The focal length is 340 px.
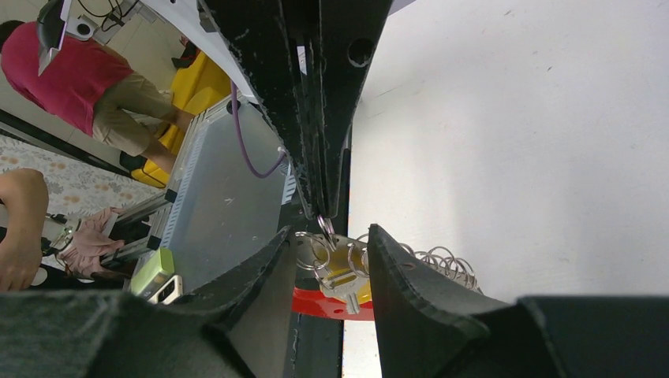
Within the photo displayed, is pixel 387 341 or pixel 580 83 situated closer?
pixel 387 341

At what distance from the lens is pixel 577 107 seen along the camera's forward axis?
35.0 cm

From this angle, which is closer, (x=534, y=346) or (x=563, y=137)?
(x=534, y=346)

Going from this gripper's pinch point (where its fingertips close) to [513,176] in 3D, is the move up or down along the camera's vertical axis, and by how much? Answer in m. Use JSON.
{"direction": "up", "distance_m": 0.034}

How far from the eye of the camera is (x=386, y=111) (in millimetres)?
524

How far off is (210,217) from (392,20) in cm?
52.4

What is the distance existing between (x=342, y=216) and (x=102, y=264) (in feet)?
2.442

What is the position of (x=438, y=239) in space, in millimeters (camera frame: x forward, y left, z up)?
(372, -113, -52)

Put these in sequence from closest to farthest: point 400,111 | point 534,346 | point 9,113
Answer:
point 534,346 → point 400,111 → point 9,113

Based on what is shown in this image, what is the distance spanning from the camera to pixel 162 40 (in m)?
2.956

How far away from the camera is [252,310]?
0.069m

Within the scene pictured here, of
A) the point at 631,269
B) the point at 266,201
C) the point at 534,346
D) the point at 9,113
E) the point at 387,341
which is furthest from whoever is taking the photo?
the point at 9,113

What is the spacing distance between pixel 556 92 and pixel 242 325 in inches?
16.78

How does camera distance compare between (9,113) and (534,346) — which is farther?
(9,113)

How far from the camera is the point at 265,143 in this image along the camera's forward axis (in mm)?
697

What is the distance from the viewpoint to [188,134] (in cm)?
99.6

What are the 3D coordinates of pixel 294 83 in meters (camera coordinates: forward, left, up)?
(0.107, 0.013, 0.034)

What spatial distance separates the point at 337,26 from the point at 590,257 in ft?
0.991

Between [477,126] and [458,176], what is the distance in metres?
0.071

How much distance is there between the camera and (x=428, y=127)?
458 mm

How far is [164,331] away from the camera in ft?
0.134

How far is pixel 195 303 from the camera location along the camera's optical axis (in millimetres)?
68

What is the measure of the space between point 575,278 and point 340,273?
226 mm

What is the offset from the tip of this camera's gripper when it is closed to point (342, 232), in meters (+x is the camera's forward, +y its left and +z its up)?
(0.308, -0.012, -0.037)

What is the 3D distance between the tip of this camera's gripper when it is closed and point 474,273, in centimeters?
23.6

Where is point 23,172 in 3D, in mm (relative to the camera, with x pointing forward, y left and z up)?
(783, 723, 47)

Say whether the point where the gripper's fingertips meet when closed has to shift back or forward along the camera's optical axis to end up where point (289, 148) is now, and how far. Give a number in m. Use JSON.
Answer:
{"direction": "back", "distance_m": 0.023}
